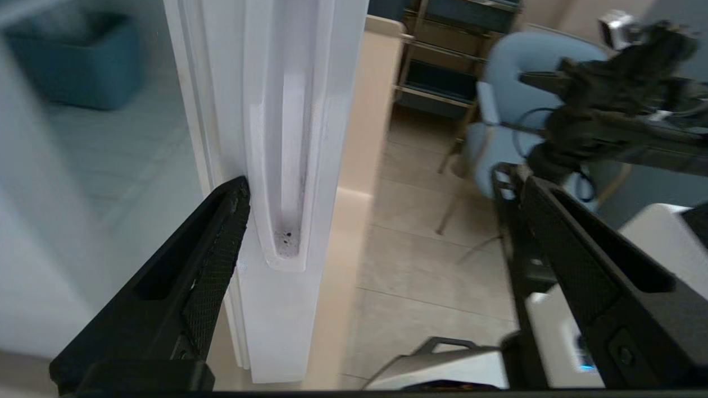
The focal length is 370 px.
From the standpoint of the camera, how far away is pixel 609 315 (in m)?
0.081

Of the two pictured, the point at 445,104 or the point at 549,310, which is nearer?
the point at 549,310

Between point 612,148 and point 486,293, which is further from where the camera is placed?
point 486,293

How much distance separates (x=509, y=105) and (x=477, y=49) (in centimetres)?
64.5

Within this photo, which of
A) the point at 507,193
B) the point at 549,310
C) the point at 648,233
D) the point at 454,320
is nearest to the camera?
the point at 648,233

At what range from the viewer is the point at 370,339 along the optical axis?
131.2cm

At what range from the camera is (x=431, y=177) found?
1996mm

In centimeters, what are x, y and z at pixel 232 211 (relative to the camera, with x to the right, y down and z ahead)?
(-3.6, 0.4, 11.0)

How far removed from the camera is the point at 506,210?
65.6cm

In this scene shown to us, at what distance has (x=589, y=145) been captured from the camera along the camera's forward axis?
0.559m

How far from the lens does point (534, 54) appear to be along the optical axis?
52.79 inches

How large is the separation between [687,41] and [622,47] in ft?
0.215

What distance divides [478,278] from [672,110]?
1175 millimetres

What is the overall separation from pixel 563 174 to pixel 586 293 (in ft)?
1.987

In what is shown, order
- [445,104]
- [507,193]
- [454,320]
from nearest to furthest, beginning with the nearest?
1. [507,193]
2. [454,320]
3. [445,104]

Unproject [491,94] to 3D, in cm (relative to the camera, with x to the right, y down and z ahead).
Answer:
(50.9, -39.0, 135.2)

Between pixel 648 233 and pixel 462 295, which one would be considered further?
pixel 462 295

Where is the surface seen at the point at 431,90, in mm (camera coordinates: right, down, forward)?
(402, -568, 1903)

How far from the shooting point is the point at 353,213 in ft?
1.464

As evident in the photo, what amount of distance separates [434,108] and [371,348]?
124.2cm

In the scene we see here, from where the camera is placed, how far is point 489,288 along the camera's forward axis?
1580 mm

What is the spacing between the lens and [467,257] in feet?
5.470

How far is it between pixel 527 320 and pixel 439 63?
5.528 ft
